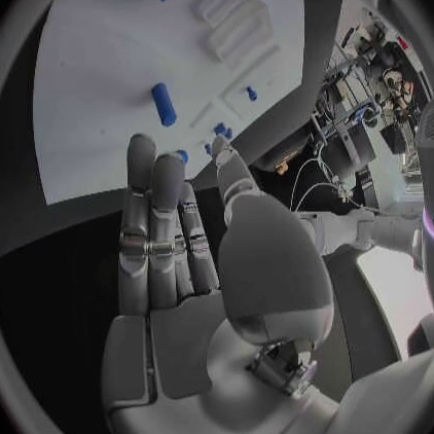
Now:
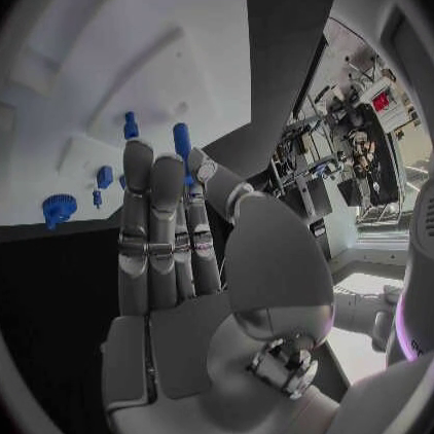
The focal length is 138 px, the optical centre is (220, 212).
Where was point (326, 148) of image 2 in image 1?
[363, 92]
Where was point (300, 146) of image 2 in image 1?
[336, 94]
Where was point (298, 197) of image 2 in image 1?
[341, 146]
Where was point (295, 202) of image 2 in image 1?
[338, 151]
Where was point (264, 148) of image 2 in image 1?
[309, 101]
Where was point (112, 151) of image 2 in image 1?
[227, 112]
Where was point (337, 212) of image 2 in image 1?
[382, 159]
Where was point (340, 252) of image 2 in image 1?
[389, 205]
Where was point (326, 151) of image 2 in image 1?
[363, 95]
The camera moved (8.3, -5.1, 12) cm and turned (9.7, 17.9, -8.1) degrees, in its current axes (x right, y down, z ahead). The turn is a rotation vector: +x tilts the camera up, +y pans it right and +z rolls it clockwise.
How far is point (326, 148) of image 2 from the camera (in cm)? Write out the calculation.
Same point in image 1: (363, 92)
Lens distortion: too large to triangulate
Depth: about 227.7 cm
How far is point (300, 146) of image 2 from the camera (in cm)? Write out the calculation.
Same point in image 1: (336, 94)
Lens distortion: too large to triangulate
Depth: about 112.9 cm
